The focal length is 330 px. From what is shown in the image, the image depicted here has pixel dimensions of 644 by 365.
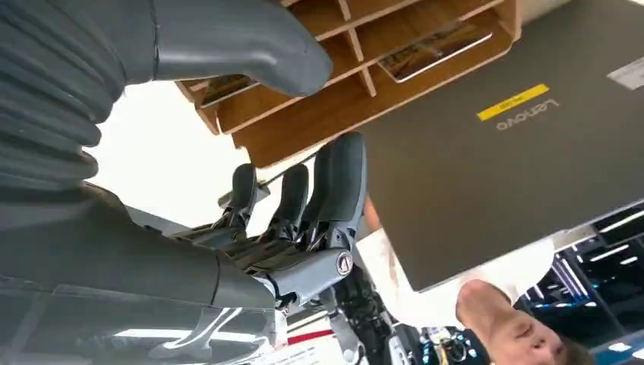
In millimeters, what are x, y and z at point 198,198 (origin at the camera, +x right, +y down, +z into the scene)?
(-188, 21, 499)

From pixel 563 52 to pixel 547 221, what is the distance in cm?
20.4

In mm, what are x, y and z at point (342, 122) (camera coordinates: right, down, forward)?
(14, -41, 220)

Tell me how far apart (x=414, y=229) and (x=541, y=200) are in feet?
0.35

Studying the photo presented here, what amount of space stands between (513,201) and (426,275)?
10.0 centimetres

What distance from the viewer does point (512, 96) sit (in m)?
0.34

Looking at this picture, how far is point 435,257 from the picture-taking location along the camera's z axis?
0.28 metres

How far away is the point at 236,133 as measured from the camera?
233 millimetres

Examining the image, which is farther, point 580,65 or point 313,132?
point 580,65

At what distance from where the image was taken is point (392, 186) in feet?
1.11

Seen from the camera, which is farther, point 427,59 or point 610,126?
point 610,126

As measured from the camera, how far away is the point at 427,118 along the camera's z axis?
36.8 centimetres

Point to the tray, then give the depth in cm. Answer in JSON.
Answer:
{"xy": [319, 114], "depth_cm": 22.6}

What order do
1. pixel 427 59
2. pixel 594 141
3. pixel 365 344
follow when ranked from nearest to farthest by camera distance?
1. pixel 427 59
2. pixel 594 141
3. pixel 365 344

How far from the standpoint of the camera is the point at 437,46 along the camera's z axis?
183 millimetres

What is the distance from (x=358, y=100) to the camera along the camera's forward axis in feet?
0.72

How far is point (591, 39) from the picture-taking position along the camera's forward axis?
1.128 ft

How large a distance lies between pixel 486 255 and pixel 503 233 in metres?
0.03
